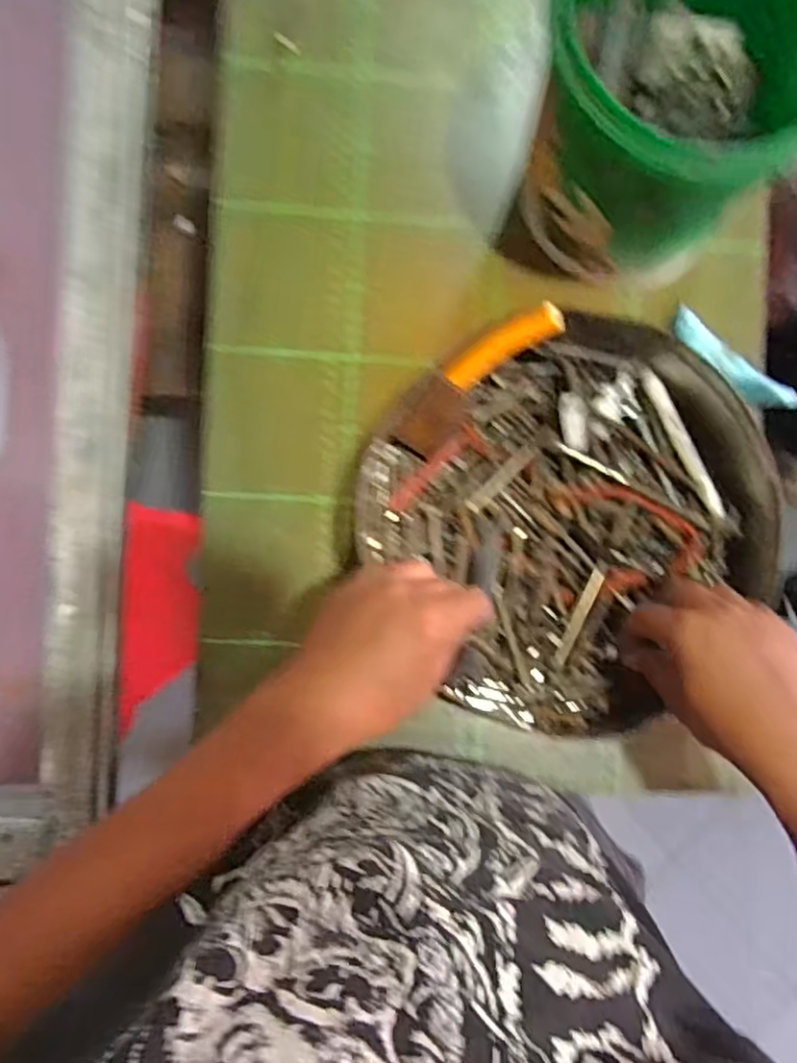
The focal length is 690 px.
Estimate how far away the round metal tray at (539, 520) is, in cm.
47.0
